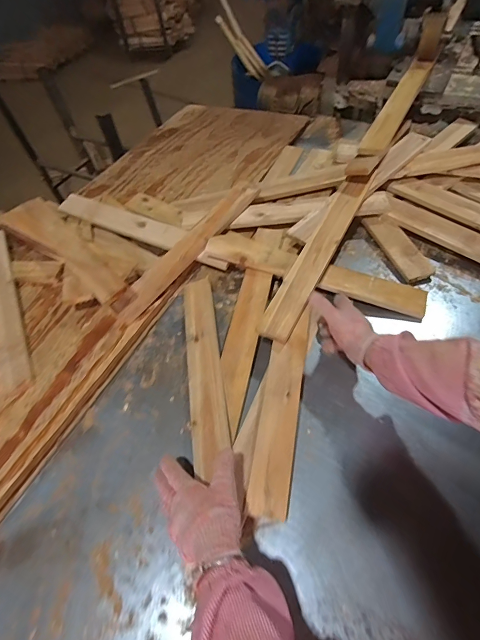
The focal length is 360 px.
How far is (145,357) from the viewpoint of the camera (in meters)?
0.70

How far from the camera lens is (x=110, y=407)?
0.64m

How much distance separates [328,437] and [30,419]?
1.667ft

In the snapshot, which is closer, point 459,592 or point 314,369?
point 459,592

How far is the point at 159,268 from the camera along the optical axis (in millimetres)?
778

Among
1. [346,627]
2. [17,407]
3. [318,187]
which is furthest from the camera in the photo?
[318,187]

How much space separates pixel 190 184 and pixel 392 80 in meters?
0.64

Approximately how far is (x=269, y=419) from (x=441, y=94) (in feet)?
3.29

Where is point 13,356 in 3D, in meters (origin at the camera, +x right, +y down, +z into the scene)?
(-0.437, 0.071, 0.686)

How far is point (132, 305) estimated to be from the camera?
0.72 meters

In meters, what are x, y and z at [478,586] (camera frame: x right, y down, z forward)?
(0.301, 0.337, 0.450)

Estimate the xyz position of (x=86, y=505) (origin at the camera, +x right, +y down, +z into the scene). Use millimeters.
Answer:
(-235, 285, 546)

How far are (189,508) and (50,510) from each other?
0.25 meters

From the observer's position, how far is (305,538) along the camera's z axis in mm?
499

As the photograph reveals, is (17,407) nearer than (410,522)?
No

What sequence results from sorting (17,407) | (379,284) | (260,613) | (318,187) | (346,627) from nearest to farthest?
(260,613) < (346,627) < (17,407) < (379,284) < (318,187)

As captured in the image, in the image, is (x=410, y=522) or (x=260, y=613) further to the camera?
(x=410, y=522)

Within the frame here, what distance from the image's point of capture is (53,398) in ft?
2.09

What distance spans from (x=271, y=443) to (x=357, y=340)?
8.18 inches

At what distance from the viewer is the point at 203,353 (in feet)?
2.16

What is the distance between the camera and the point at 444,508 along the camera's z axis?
0.51m

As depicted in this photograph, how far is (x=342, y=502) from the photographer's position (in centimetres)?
52.3

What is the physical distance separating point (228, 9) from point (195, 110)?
124.4 centimetres
